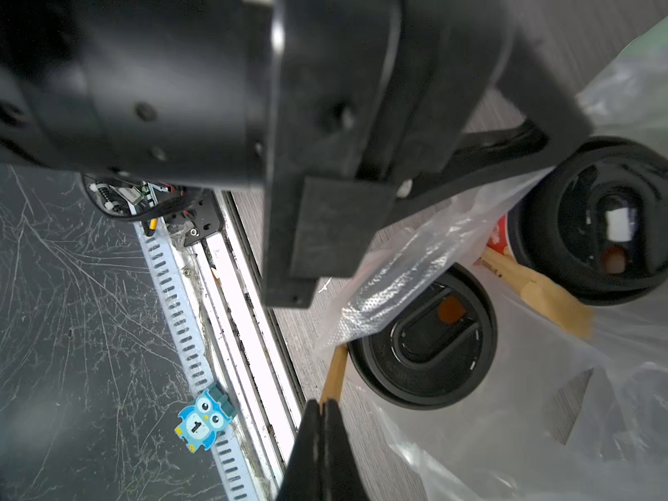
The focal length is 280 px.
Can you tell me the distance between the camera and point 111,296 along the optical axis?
0.366 m

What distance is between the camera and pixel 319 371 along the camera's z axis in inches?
13.51

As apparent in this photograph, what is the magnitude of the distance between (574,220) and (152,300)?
0.428m

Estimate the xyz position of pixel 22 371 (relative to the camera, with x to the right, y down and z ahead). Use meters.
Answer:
(-0.439, 0.159, 0.377)

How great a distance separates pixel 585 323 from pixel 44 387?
0.588 m

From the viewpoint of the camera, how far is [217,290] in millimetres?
357

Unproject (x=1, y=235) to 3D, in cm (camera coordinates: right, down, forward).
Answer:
(-47.5, -2.0, 38.2)

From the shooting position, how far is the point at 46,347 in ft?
1.226

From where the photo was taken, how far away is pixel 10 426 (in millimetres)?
378

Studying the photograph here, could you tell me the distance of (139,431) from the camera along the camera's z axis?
0.360 meters

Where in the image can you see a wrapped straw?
(335,373)

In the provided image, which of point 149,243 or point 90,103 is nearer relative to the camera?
point 90,103

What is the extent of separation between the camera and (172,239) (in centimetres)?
35.6

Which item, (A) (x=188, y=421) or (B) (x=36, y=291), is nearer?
(A) (x=188, y=421)

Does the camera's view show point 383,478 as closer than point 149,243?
Yes

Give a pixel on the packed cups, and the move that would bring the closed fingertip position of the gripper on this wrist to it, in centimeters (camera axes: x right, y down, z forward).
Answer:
(424, 342), offset (5.3, -0.3, 6.5)

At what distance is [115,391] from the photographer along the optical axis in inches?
14.31

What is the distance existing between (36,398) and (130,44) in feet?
1.777

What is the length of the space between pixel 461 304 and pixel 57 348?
1.675ft
